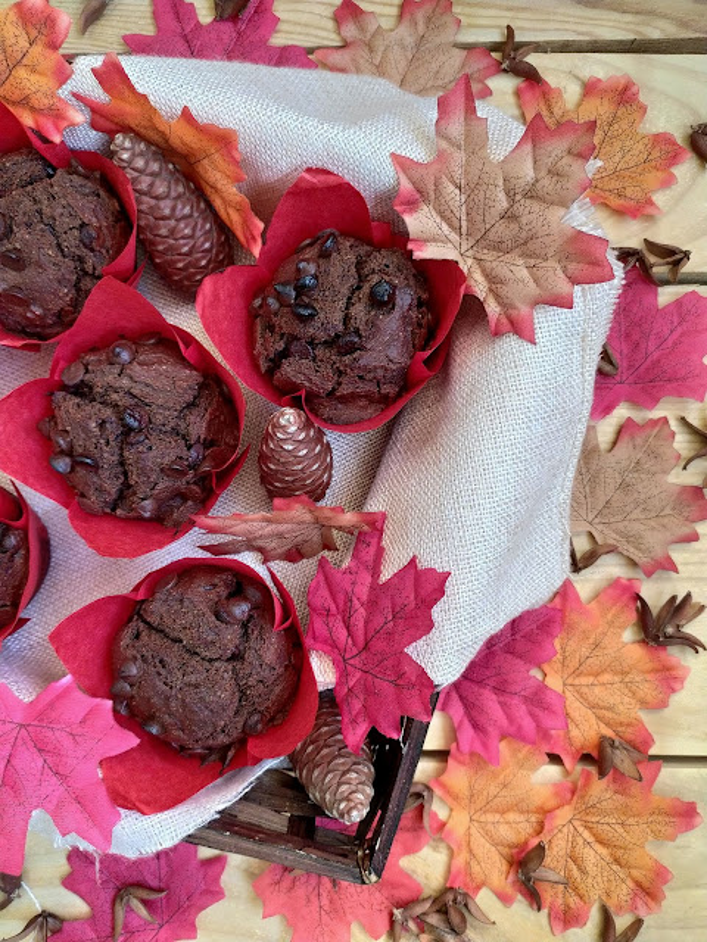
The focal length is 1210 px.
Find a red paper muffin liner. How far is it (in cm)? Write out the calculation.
Location: (282, 242)
Edges: (202, 286), (461, 292)
Size in the image = sqrt((461 - 202)**2 + (292 - 286)**2) = 259 px
Real size ~ 9.3 cm
Distance from the camera = focal length * real size / size in the image = 1210 * 9.3 / 259 = 43.4 cm
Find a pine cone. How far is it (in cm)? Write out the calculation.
Location: (173, 217)
Edges: (124, 134), (205, 277)
Size in the image = sqrt((205 - 124)**2 + (277 - 134)**2) = 164 px
Real size ~ 6.0 cm
Distance from the camera = focal length * real size / size in the image = 1210 * 6.0 / 164 = 44.3 cm
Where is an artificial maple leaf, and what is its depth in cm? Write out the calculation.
Location: (501, 214)
Edges: (439, 99), (566, 305)
Size in the image = sqrt((566 - 439)**2 + (305 - 99)**2) = 242 px
Real size ~ 8.3 cm
Distance from the camera = focal length * real size / size in the image = 1210 * 8.3 / 242 = 41.5 cm
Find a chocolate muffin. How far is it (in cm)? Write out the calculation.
Location: (140, 431)
Edges: (62, 379), (209, 477)
Size in the image = sqrt((209 - 62)**2 + (477 - 379)**2) = 177 px
Real size ~ 6.3 cm
Distance from the camera = focal length * real size / size in the image = 1210 * 6.3 / 177 = 43.1 cm
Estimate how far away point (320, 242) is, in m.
0.433
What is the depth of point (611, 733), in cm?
50.3
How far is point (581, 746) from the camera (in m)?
0.503
